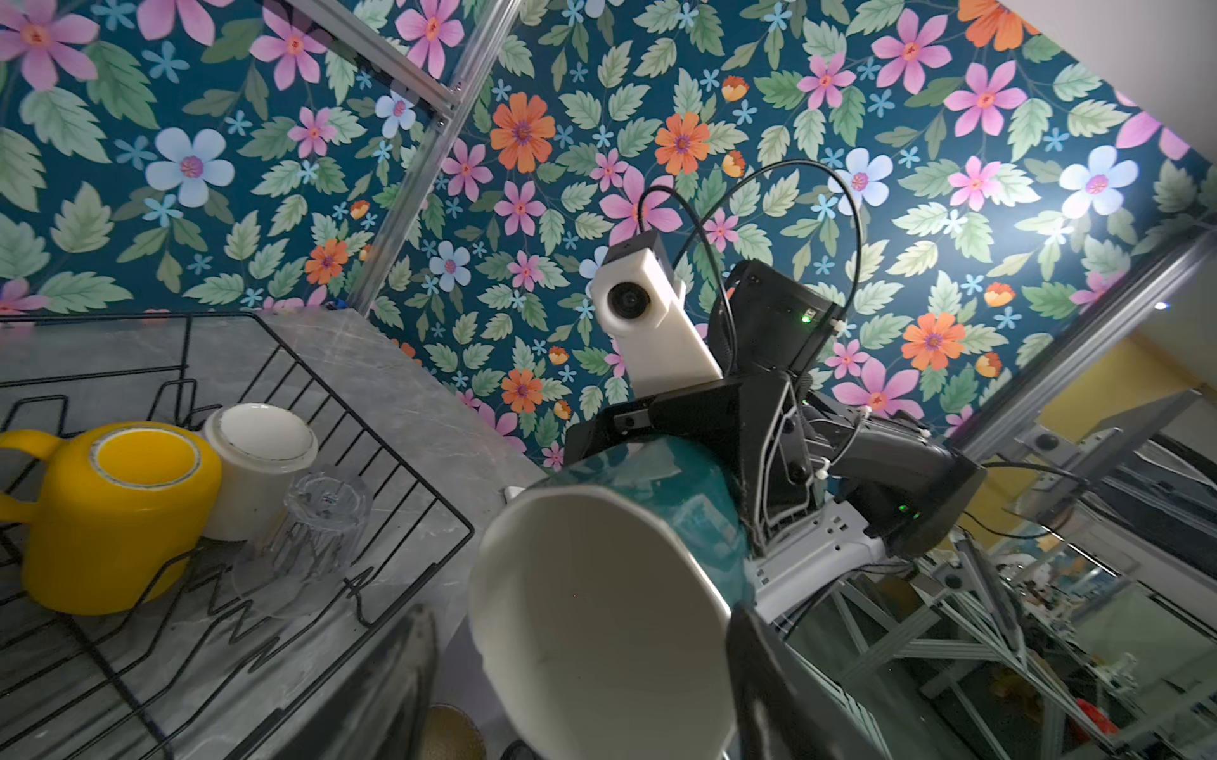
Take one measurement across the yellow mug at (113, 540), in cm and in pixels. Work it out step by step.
Physical span ≈ 12.1 cm
Edge pixels: (105, 425), (119, 611)
Apparent span = √((119 − 105)² + (611 − 425)²) = 187 px
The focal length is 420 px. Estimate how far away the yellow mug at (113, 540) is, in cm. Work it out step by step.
Distance from the camera = focal length × physical span ÷ apparent span = 420 × 12.1 ÷ 187 = 27.2 cm
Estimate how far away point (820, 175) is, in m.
0.668
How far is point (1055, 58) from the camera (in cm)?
58.1
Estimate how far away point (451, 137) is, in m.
0.766
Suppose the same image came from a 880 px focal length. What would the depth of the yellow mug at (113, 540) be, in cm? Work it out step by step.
Distance from the camera = focal length × physical span ÷ apparent span = 880 × 12.1 ÷ 187 = 56.9 cm
